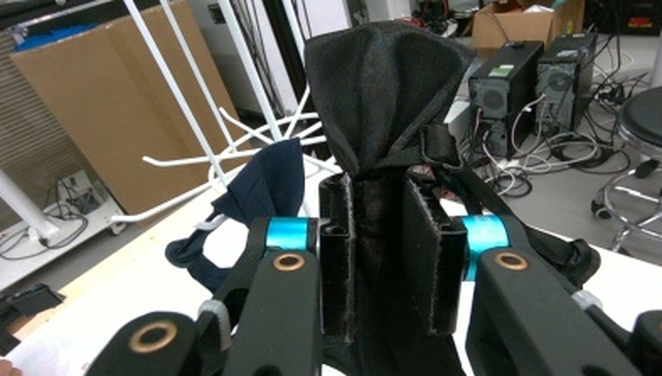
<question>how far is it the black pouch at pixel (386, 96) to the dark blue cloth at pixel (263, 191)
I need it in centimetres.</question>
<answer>8.7</answer>
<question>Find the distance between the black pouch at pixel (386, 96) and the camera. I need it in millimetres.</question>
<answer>103</answer>
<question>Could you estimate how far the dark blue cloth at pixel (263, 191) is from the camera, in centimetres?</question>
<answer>17.1</answer>
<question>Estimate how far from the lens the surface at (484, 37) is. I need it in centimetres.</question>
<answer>229.4</answer>
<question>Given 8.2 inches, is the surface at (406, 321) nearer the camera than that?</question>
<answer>yes</answer>
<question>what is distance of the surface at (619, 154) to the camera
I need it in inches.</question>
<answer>53.2</answer>
